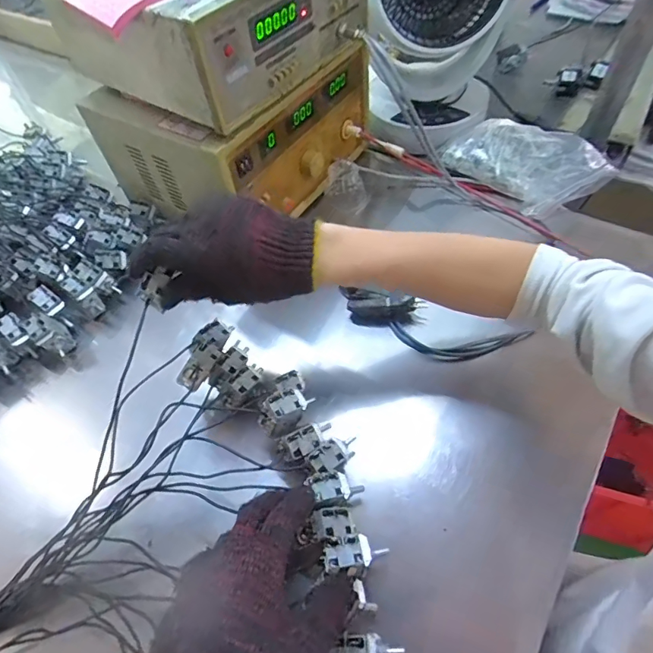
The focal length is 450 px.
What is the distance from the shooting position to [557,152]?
0.643 meters

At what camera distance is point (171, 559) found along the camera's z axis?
0.414m

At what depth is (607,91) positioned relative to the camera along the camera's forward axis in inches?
28.63

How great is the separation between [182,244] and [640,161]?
2.783 feet

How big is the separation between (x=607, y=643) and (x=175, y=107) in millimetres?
644

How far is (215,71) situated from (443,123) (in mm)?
408

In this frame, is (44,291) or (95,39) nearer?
(95,39)

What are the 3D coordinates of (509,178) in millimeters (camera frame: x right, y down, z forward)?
(267, -216, 652)

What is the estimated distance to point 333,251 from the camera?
0.386 m

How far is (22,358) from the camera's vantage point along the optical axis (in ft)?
1.823

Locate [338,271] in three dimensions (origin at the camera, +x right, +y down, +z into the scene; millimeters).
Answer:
(10, -48, 392)

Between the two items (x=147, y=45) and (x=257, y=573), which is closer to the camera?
(x=257, y=573)

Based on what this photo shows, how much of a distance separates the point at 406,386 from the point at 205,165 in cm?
33.6

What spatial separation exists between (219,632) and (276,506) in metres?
0.095

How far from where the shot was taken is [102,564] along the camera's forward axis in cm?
38.8

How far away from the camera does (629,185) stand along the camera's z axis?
31.25 inches

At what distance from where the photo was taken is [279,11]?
0.452 m

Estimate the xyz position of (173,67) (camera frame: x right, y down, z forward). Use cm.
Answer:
(-15.1, -25.5, 44.2)

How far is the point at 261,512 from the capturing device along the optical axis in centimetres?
34.2

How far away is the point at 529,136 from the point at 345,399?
48.0 centimetres

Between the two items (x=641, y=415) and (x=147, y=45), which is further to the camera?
(x=147, y=45)

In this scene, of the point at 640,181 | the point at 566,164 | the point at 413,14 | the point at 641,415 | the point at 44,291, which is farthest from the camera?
the point at 640,181

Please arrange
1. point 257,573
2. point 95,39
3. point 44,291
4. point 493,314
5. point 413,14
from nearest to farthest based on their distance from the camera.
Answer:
point 257,573
point 493,314
point 95,39
point 44,291
point 413,14
